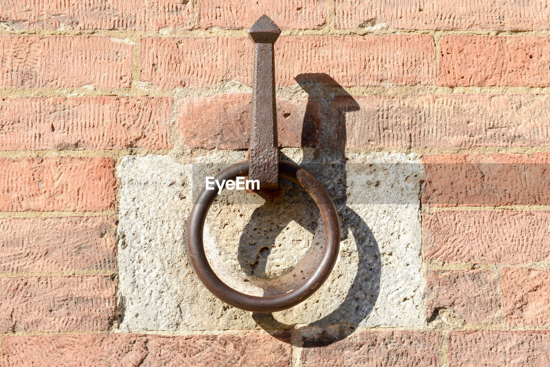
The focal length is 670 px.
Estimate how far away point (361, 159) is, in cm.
68.8
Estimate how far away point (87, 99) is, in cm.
69.2
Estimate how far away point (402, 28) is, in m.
0.702
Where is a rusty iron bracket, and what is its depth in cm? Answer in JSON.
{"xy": [264, 105], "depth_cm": 63.5}
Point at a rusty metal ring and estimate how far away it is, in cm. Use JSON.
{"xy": [273, 299], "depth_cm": 62.1}
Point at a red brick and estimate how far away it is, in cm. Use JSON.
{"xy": [292, 61], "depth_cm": 69.8}
